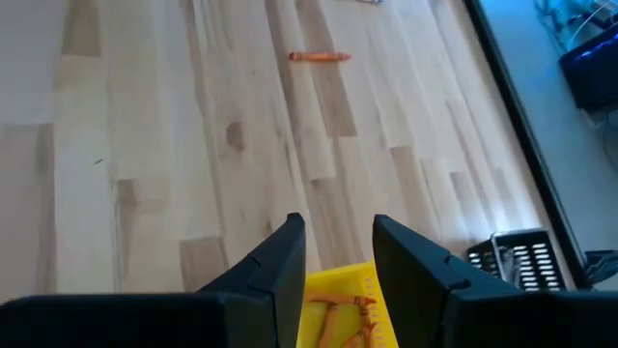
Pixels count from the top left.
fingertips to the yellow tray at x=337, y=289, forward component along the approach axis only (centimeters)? 16.3 centimeters from the fingertips.
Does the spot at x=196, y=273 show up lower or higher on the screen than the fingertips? The spot at x=196, y=273 is lower in the photo.
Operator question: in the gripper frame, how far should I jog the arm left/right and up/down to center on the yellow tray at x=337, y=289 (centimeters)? It's 1.2 centimeters right and 16.8 centimeters down in the gripper's frame.
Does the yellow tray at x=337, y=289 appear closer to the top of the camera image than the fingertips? No.
